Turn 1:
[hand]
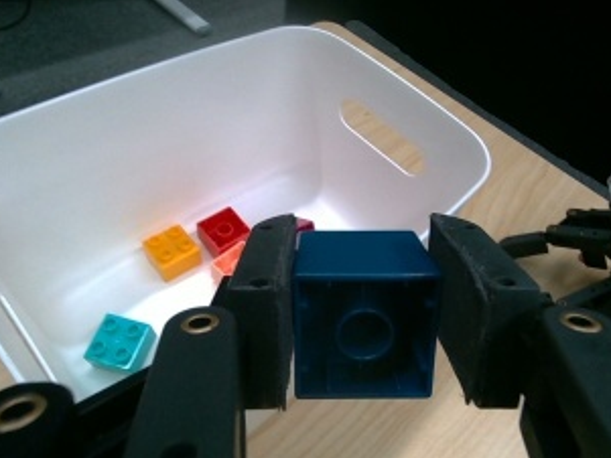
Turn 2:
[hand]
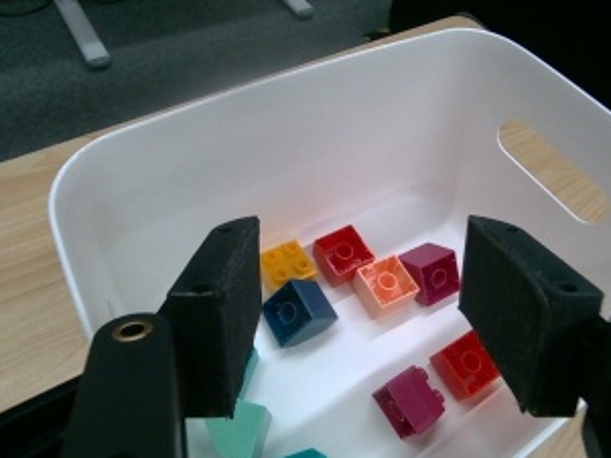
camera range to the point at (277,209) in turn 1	15.4 inches.
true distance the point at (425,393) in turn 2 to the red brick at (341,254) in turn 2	4.3 inches.
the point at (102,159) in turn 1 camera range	10.9 inches.
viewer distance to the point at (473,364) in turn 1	3.0 inches.
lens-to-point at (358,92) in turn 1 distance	12.5 inches.
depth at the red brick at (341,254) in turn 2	12.4 inches.
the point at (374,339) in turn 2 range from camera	11.6 inches.
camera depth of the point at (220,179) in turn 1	14.4 inches.
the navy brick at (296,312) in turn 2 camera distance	10.9 inches.
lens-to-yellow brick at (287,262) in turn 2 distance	11.7 inches.
